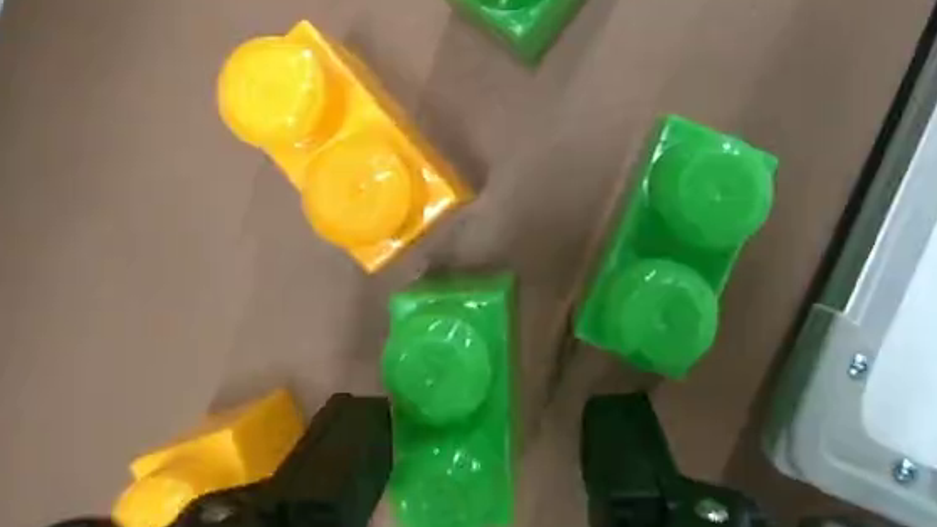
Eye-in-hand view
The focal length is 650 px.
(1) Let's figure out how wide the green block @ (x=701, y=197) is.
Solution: 2.9 centimetres.
